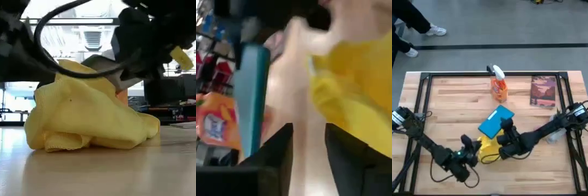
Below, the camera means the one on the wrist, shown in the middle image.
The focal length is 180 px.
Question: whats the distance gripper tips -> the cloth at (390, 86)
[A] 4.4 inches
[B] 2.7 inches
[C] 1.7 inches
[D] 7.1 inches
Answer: A

